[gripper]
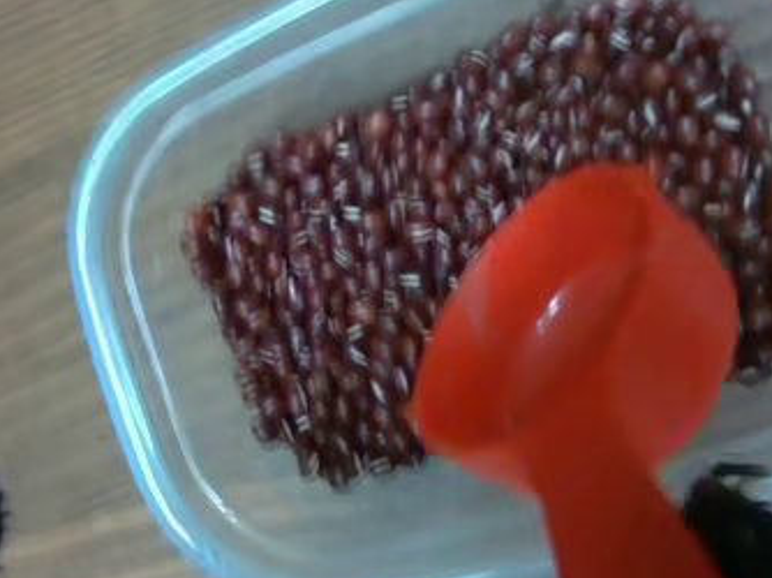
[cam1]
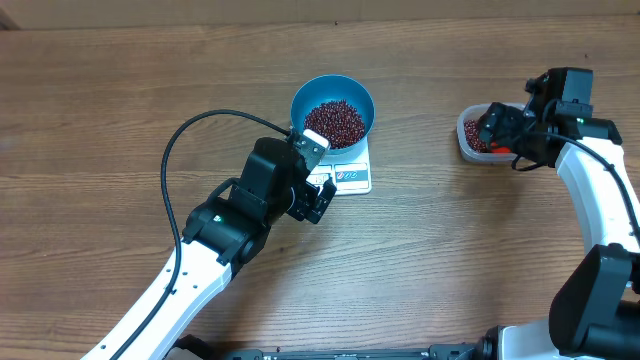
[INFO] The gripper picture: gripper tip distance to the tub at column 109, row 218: 0.09 meters
